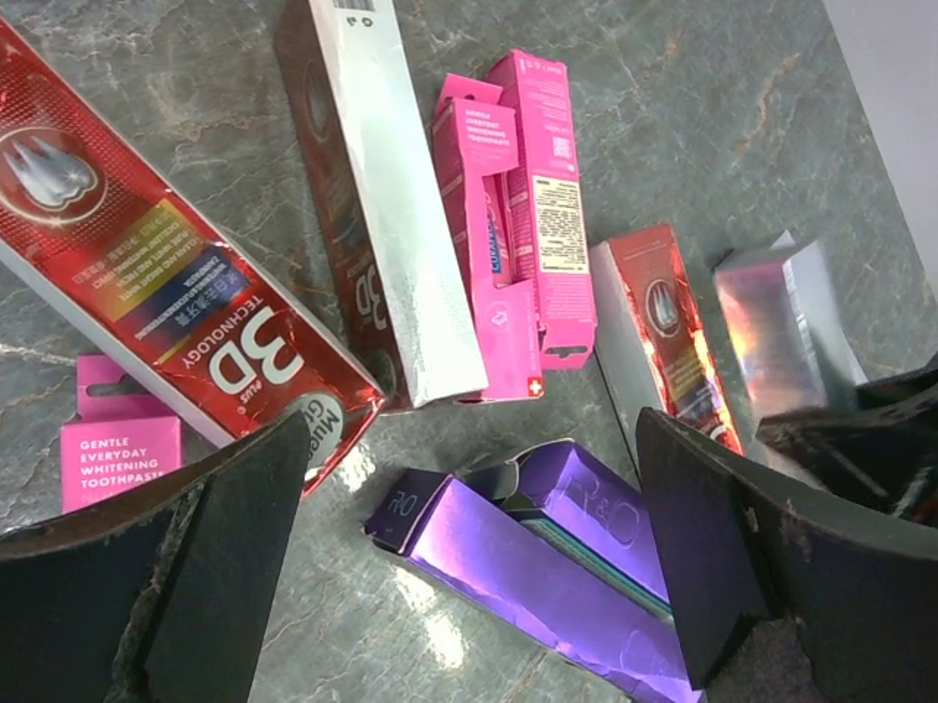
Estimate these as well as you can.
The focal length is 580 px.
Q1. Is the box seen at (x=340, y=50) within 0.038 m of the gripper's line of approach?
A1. No

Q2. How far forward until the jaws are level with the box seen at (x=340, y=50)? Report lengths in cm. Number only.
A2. 17.0

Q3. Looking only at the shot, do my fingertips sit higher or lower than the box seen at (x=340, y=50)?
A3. Lower

